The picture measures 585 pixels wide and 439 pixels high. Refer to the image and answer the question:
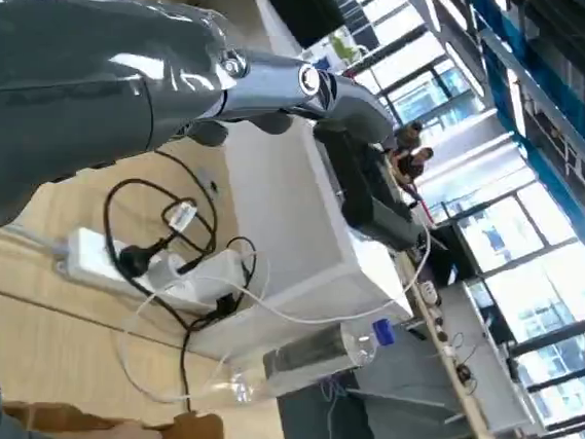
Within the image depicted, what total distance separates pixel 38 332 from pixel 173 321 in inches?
6.58

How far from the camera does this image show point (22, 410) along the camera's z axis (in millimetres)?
266

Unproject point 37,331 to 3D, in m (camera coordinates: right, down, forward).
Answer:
(-0.220, 0.096, 0.373)

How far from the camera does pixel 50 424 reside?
28.4cm

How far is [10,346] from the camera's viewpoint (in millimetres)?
347

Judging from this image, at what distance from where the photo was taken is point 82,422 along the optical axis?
0.987ft

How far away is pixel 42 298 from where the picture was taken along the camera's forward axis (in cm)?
39.1

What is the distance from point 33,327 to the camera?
0.37 metres

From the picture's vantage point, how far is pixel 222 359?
1.824ft

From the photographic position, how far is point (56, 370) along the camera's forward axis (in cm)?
37.1

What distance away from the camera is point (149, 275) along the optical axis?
1.622 feet

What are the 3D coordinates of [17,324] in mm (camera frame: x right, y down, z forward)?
(-230, 88, 362)

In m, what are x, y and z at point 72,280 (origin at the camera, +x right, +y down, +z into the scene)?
(-0.218, 0.060, 0.431)
